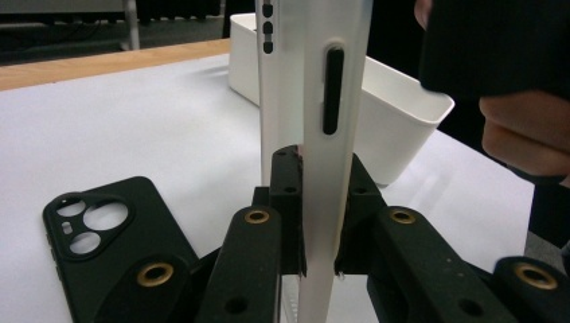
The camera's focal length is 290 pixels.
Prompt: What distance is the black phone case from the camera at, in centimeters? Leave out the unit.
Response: 20.2

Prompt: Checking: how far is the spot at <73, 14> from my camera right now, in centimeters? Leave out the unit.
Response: 145.5

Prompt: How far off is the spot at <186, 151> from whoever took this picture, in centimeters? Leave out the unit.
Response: 30.2

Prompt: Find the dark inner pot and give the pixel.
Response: Not in this picture.

